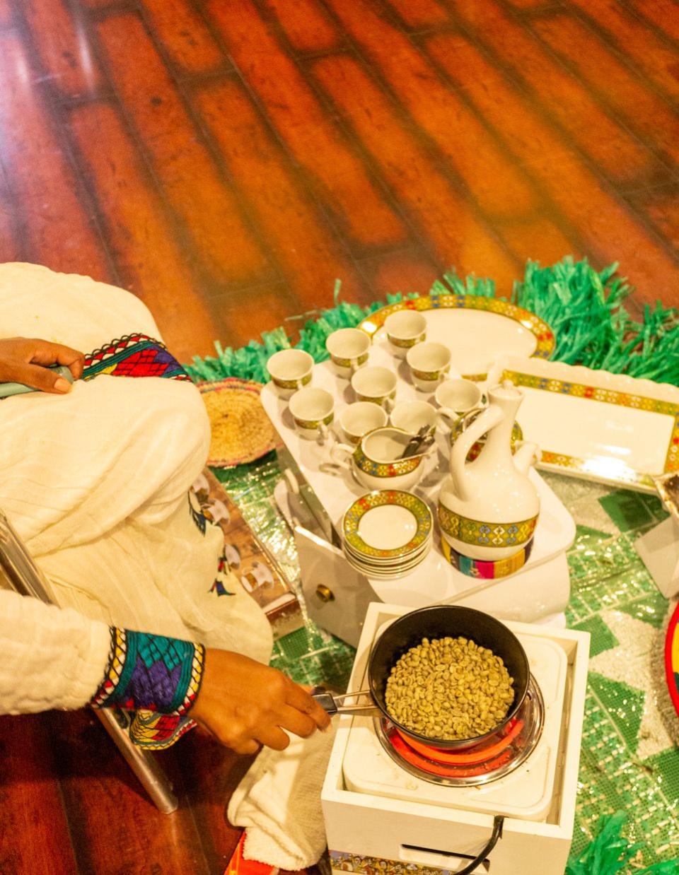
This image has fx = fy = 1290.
In reality, the white coffee cup at (312, 413) is 6 centimeters wide.
The depth of the white coffee cup at (312, 413) is 147 centimeters.
The distance from the camera to the white serving tray at (348, 490) comes out to 141 centimeters.
